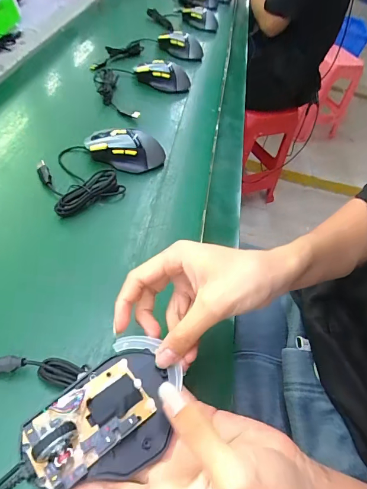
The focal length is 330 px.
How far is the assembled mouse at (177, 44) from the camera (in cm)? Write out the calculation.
Edges: (157, 40), (203, 51)
Actual span: about 12.1 cm
Span in the image = sqrt((203 - 157)^2 + (51 - 40)^2) = 47 px
Depth = focal length * actual span / span in the image = 330 * 12.1 / 47 = 85.0 cm
